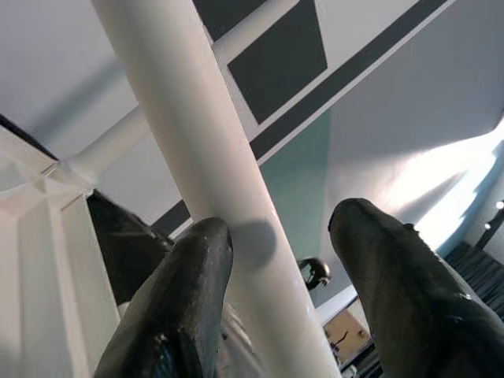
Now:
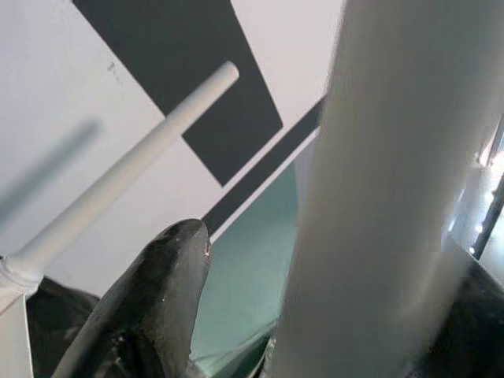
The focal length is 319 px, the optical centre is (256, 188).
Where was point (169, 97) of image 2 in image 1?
[222, 18]
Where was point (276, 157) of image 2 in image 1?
[314, 100]
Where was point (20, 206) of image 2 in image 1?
[72, 115]
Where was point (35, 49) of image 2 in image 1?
out of view
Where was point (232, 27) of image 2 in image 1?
out of view
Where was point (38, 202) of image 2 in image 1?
[89, 114]
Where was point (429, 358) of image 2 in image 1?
on the gripper
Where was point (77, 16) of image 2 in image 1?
out of view
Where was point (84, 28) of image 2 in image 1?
out of view
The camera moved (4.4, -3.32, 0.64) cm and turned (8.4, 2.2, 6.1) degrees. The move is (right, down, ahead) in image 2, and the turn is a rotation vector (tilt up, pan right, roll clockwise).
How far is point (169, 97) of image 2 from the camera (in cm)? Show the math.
In image 1: (222, 18)
Lens distortion: small
With the camera's turn undone = (222, 18) rotated by (-8.4, -2.2, -6.1) degrees = (198, 78)
Parallax in x = 198 − 169 = 29 px
Pixels from centre = 198 − 256 = -58 px
Depth = (focal length × move right − pixels from centre × move ahead) / parallax = (319 × 4.4 − (-58) × 0.64) / 29 = (1403.6 − (-37.12)) / 29 = 1440.72 / 29 = 49.7 cm
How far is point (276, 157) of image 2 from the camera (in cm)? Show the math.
In image 1: (314, 100)
Lens distortion: small
With the camera's turn undone = (314, 100) rotated by (-8.4, -2.2, -6.1) degrees = (293, 144)
Parallax in x = 293 − 276 = 17 px
Pixels from centre = 293 − 256 = 37 px
Depth = (focal length × move right − pixels from centre × move ahead) / parallax = (319 × 4.4 − 37 × 0.64) / 17 = (1403.6 − 23.68) / 17 = 1379.92 / 17 = 81.2 cm
